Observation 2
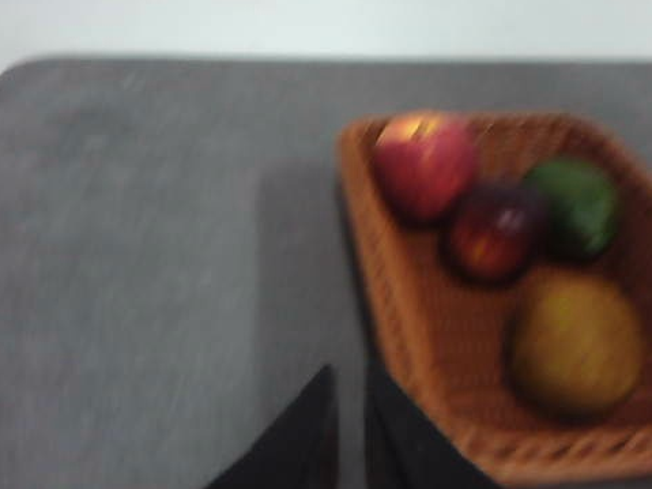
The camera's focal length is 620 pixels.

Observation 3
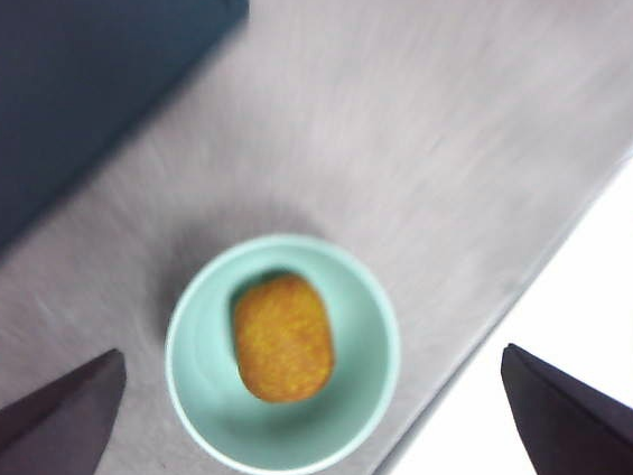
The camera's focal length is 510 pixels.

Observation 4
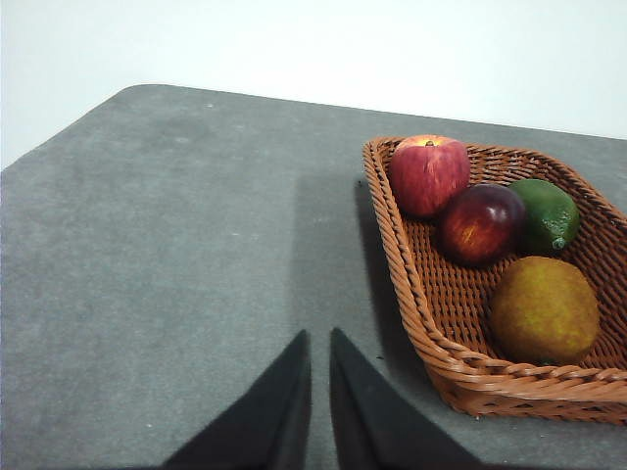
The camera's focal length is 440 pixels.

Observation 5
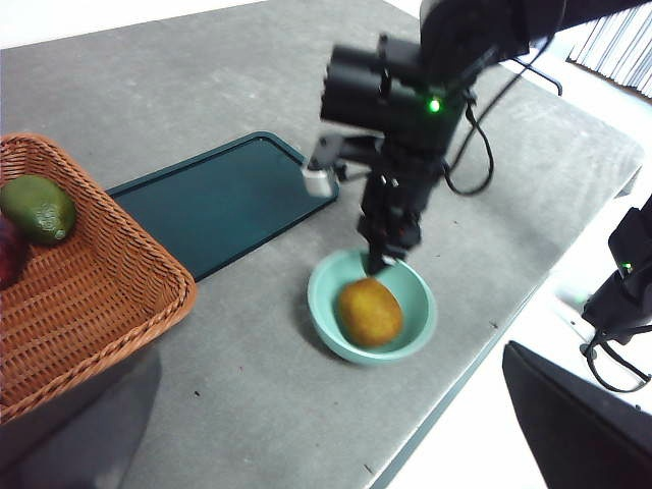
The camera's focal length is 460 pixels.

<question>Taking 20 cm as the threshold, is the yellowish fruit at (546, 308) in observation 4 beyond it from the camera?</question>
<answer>yes</answer>
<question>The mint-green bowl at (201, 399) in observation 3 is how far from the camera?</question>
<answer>approximately 28.2 cm</answer>
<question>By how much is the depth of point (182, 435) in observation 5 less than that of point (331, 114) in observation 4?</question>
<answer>28.6 cm</answer>
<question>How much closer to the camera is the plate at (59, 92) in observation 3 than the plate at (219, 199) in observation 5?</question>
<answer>23.8 cm</answer>
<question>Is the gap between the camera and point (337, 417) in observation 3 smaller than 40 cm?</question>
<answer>yes</answer>
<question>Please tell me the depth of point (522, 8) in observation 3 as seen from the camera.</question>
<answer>approximately 38.0 cm</answer>
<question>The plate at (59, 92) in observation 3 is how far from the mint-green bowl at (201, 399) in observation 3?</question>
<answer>approximately 21.0 cm</answer>
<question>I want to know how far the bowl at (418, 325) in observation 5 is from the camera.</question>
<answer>approximately 44.4 cm</answer>
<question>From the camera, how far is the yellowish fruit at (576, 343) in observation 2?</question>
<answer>approximately 27.5 cm</answer>
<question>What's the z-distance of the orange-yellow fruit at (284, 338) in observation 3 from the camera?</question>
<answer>approximately 28.1 cm</answer>
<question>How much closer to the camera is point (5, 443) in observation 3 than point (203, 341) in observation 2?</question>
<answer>26.4 cm</answer>
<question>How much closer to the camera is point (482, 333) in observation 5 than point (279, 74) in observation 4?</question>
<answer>16.6 cm</answer>
